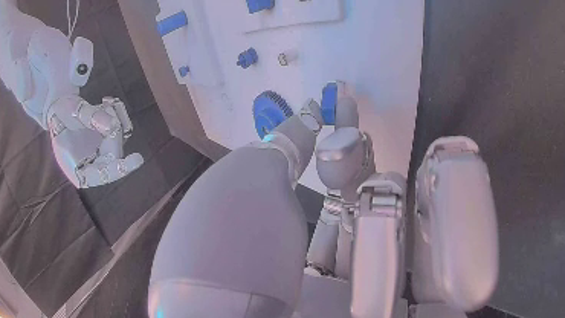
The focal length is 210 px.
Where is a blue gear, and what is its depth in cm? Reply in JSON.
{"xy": [271, 110], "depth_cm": 21.9}
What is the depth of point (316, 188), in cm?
26.7
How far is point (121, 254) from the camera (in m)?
1.005
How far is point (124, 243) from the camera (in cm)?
107.2
